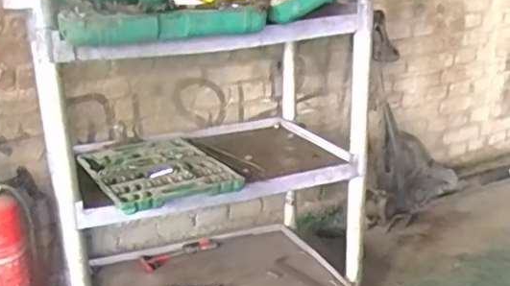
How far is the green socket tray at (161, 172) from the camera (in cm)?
137.2
